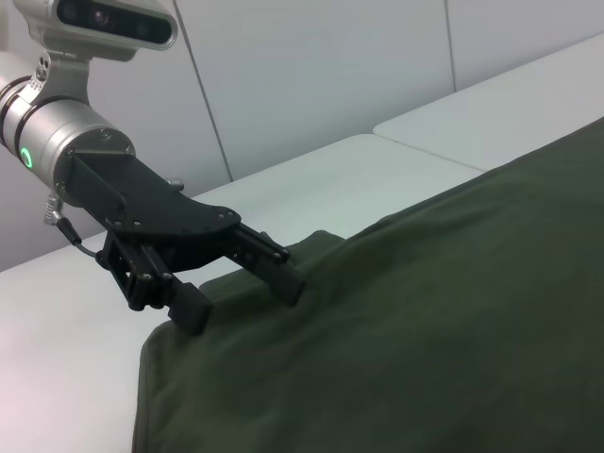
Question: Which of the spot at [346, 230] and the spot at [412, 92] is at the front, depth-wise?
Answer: The spot at [346, 230]

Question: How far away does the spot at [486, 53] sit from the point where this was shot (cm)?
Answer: Approx. 88.5 centimeters

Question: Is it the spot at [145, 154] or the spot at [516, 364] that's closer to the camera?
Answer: The spot at [516, 364]

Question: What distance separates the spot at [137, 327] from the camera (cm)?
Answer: Approx. 49.6 centimeters

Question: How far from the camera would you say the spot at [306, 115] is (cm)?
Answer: Approx. 79.6 centimeters

